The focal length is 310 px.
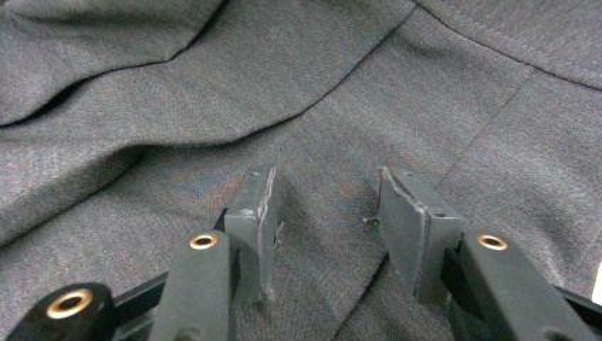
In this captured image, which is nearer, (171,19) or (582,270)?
(582,270)

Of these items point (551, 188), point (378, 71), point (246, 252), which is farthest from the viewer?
point (378, 71)

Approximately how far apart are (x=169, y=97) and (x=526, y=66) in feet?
0.544

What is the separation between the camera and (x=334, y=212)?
10.8 centimetres

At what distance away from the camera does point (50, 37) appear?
15.2 centimetres

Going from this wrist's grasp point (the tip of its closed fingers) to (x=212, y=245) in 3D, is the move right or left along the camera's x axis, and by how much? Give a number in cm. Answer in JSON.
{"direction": "left", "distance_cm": 2.8}

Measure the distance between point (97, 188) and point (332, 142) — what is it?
95 mm

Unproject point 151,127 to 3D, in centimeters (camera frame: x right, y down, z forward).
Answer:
(-6.1, -1.7, 12.5)

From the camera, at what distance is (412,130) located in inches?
5.05

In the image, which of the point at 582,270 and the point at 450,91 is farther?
the point at 450,91

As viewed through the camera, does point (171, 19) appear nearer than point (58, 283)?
No

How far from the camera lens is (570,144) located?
0.368 feet

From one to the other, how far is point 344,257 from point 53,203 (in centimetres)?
10.2

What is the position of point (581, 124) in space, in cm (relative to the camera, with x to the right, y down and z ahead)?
(10.7, -1.7, 11.6)

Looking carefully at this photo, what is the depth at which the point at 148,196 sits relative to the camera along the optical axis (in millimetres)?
124

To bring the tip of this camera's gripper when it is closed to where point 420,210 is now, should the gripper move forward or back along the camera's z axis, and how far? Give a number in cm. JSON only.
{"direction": "back", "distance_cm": 4.0}

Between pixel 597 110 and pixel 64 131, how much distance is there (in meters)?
0.211

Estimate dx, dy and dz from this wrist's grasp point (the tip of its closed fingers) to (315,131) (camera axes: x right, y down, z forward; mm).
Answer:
(-2, -23, 20)

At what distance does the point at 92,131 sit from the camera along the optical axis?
0.398 ft

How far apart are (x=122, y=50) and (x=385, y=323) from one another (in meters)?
0.168

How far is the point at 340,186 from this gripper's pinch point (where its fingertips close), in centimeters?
0.6

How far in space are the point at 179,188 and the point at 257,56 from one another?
0.270 feet

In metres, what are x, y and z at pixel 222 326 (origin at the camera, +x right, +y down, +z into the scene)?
(-0.012, 0.024, 0.047)

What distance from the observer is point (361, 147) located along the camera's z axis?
123 mm

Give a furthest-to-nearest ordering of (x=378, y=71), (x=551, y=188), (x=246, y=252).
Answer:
(x=378, y=71) > (x=551, y=188) > (x=246, y=252)

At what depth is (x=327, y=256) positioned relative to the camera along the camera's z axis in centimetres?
9.9

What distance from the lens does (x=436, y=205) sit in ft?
0.242
